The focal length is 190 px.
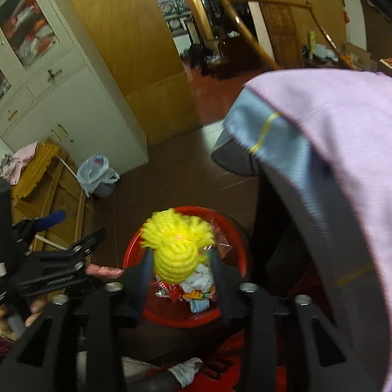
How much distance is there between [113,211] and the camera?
1.153 metres

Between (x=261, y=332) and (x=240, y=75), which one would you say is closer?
(x=261, y=332)

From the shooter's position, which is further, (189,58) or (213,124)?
(189,58)

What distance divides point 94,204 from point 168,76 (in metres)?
1.147

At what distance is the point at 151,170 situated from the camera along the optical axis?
131.9 centimetres

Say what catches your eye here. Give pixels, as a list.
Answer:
- bed (347, 151)
- yellow foam net (178, 244)

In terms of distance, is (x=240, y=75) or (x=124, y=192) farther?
(x=240, y=75)

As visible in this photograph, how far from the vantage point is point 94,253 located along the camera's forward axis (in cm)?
98.2

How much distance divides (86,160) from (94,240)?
119.4cm

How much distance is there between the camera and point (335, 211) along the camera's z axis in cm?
9.9

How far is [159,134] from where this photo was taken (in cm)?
160.2

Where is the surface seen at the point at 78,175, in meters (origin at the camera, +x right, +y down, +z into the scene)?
(-0.780, -0.148, 1.056)

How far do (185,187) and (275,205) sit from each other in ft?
2.777

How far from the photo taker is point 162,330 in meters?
0.670

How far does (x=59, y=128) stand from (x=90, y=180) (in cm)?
42.4

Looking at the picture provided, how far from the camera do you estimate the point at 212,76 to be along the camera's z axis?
8.545 ft

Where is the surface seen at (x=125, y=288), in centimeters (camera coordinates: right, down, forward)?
(-3.3, 4.3, 7.5)

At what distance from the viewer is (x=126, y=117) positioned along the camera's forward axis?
3.711 feet
